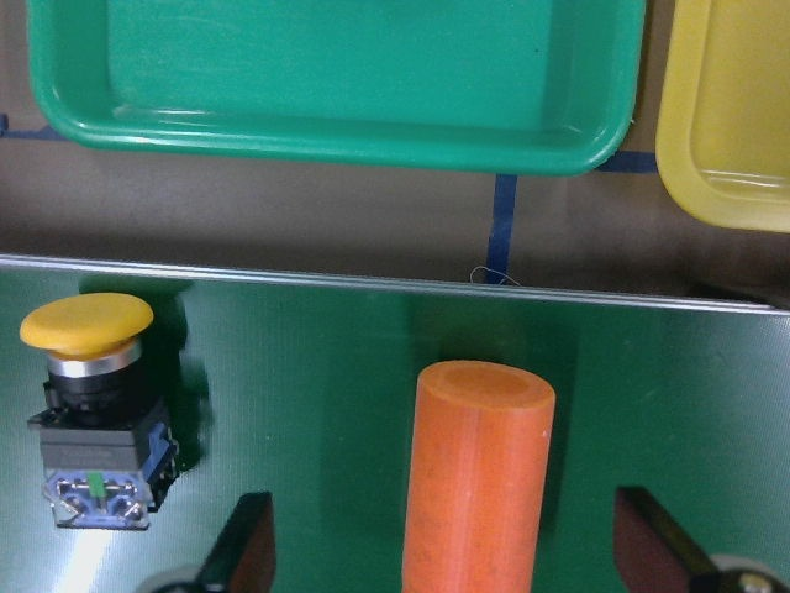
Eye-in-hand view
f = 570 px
Operator: In the tool frame, what's the up-or-down component of the offset to the yellow button at pixel (83, 326) from the tool axis?
1: 2 inches down
2: 2 inches up
Robot: 2: 2 inches up
Operator: Right or left: which way to slide the gripper toward the yellow button at pixel (83, 326)?
1: right
2: left
Robot: 2: left
